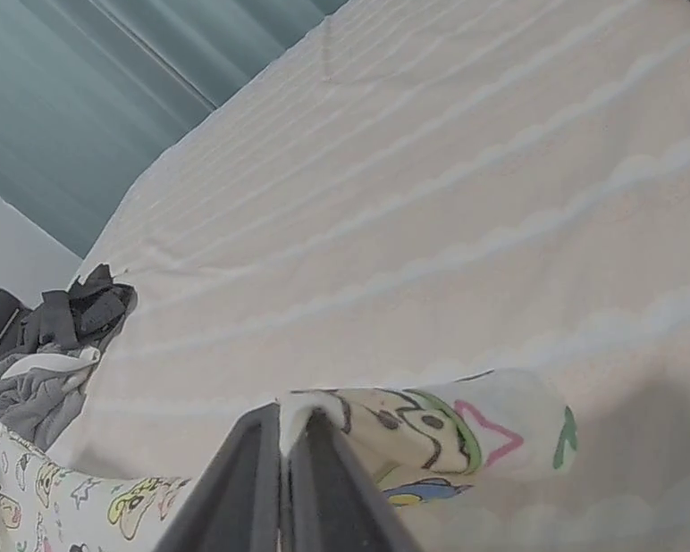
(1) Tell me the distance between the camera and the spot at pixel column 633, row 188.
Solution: Roughly 8.5 in.
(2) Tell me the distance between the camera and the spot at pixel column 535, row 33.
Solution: Roughly 13.6 in.
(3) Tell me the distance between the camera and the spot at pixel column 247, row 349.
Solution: Roughly 15.3 in.
